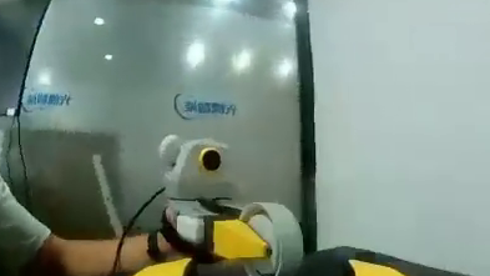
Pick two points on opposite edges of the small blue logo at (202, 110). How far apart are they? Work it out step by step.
True span ~ 23.0 cm
Edges: (175, 105), (234, 116)
Apparent span = sqrt((234 - 175)**2 + (116 - 105)**2) = 60 px
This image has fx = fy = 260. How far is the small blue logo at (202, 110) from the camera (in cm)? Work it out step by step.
Depth = focal length * true span / apparent span = 260 * 23.0 / 60 = 99.7 cm
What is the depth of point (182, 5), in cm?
94.5
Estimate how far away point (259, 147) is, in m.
1.046
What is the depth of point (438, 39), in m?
0.585
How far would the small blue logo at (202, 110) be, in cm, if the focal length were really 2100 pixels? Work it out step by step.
Depth = focal length * true span / apparent span = 2100 * 23.0 / 60 = 805.0 cm
